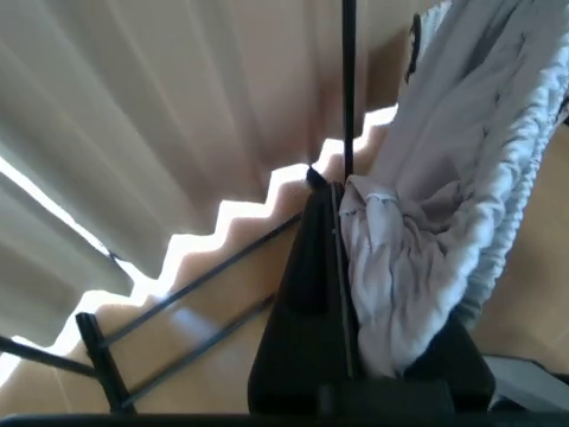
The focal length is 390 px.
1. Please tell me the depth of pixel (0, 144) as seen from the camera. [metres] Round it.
0.63 metres or so.
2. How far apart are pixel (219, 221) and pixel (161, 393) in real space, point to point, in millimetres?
Approximately 457 millimetres.
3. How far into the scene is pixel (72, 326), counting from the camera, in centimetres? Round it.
Depth: 105 centimetres.
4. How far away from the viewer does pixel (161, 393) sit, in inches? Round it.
Somewhere near 37 inches.
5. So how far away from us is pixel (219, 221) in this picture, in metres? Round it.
The depth is 1.13 metres.
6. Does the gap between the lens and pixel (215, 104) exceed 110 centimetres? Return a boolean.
False
